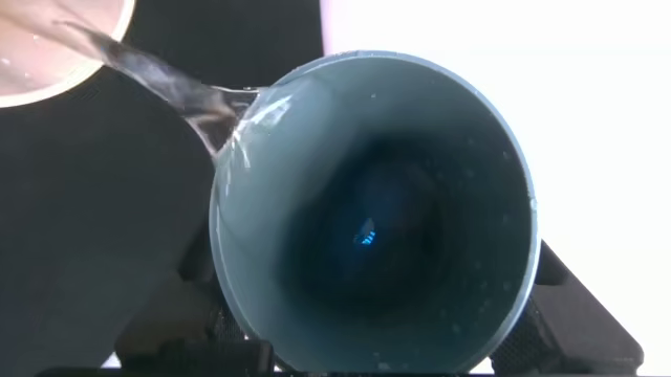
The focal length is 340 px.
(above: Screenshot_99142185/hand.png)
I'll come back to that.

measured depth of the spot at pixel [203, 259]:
3.4 inches
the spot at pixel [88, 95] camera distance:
8.4 inches
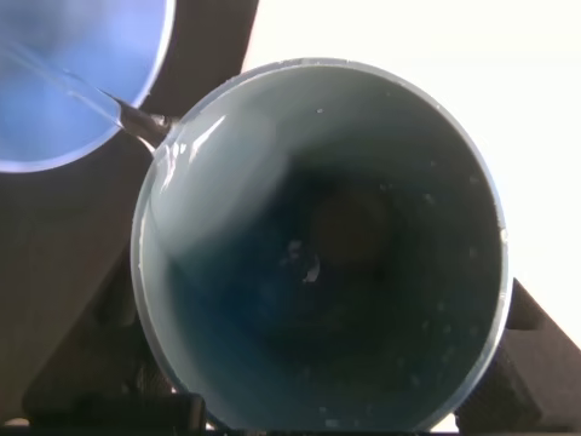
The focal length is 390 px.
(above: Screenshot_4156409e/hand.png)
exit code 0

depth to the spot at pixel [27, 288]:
10.3 inches
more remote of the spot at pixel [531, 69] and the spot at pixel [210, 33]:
the spot at pixel [531, 69]
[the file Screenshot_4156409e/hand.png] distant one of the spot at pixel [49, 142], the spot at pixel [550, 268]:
the spot at pixel [550, 268]
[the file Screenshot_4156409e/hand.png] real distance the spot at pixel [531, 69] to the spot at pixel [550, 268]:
7.2 inches
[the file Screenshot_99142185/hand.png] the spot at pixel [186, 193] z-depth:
13.1 inches
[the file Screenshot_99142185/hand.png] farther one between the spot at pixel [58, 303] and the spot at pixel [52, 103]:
the spot at pixel [58, 303]
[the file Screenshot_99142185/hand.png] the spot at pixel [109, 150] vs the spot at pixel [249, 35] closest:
the spot at pixel [109, 150]
